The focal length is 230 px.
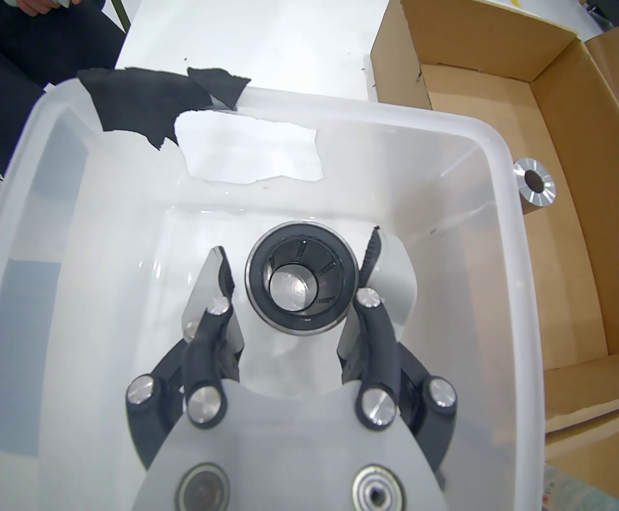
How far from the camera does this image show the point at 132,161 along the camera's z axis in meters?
0.13

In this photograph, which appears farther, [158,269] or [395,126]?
[158,269]

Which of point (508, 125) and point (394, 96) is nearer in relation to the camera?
point (394, 96)

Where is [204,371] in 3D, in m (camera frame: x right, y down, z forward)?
(-0.028, 0.036, 0.064)

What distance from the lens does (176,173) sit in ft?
0.46

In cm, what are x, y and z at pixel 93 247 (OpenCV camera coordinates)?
(-11.2, 0.2, 11.9)

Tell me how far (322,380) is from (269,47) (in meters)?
0.31

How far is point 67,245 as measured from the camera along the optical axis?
0.332 ft

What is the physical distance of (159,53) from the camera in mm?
215

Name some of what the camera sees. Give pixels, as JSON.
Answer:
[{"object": "dark bearing", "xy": [310, 272]}]

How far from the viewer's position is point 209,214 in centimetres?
17.8

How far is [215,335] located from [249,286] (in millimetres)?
27

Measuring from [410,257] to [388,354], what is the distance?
96 millimetres

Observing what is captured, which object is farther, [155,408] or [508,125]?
[508,125]

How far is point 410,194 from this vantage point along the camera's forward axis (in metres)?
0.14

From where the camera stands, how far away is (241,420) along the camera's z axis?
0.176 ft

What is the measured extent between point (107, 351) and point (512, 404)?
202 mm

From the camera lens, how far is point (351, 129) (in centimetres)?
10.0
